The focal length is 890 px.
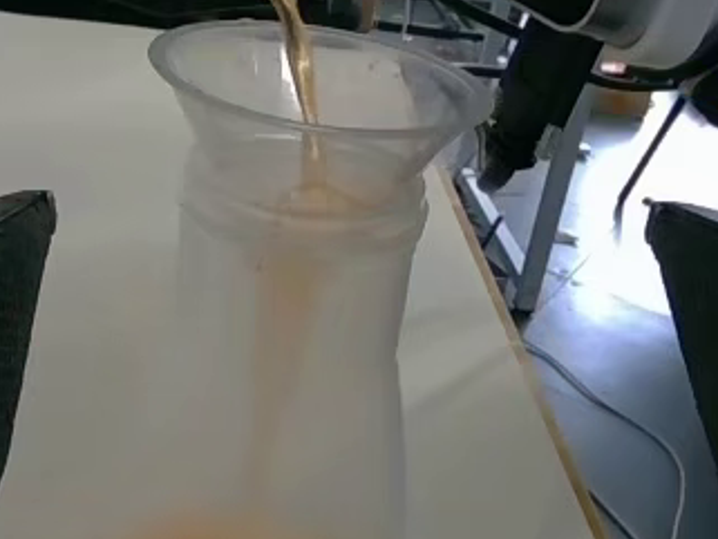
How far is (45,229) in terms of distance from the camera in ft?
0.328

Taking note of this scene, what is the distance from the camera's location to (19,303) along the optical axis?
0.091m

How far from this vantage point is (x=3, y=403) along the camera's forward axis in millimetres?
85

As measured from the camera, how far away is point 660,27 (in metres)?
0.168

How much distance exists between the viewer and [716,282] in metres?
0.092

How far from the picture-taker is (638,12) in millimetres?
166

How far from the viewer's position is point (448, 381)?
37.6 centimetres
